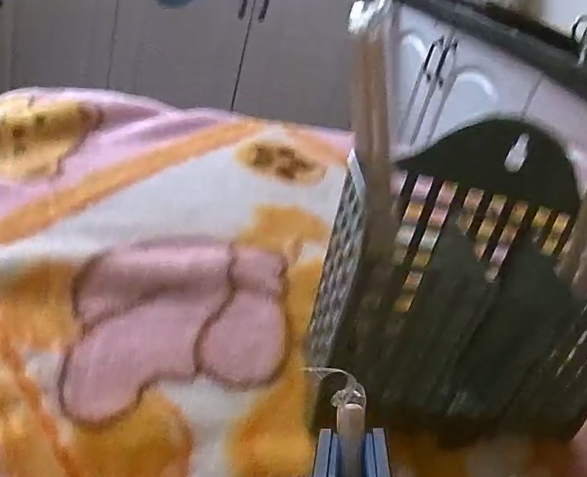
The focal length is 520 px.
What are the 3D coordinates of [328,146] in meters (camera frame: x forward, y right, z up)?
(0.591, 0.039, 0.105)

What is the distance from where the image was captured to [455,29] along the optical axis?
3.880 ft

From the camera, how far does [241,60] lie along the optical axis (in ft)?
5.229

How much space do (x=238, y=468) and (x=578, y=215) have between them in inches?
9.22

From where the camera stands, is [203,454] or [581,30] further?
[581,30]

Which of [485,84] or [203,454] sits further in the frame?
[485,84]

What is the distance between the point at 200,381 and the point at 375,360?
9.7 cm

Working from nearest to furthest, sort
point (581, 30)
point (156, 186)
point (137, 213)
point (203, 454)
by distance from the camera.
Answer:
point (203, 454)
point (137, 213)
point (156, 186)
point (581, 30)

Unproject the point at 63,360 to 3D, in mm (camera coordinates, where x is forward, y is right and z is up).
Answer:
(260, -127, -62)

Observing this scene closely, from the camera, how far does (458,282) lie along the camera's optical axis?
0.215m

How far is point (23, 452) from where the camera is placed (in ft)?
0.681

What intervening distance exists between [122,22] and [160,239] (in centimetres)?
133.5

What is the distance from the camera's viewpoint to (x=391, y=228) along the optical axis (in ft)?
0.683

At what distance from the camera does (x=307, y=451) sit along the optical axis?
24.5 cm

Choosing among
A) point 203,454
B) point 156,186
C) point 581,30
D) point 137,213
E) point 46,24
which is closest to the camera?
point 203,454

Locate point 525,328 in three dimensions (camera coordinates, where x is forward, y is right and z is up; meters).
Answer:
(0.231, 0.111, -0.041)

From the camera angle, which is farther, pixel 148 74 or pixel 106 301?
pixel 148 74

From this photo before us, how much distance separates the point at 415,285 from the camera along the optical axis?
0.215m

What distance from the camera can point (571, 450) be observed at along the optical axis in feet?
0.898

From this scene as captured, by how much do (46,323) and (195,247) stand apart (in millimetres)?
124

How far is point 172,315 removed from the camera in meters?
0.308

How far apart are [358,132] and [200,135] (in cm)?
32.2

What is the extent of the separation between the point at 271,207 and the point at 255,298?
0.124 meters
